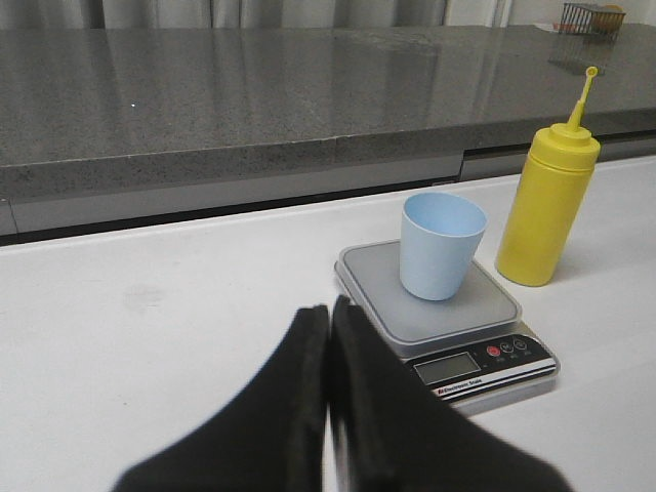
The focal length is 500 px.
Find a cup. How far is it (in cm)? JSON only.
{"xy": [441, 247], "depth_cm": 42.9}
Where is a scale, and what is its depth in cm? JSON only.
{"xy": [452, 319], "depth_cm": 45.8}
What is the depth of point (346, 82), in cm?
83.3
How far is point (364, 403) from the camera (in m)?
0.08
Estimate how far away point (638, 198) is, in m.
0.76
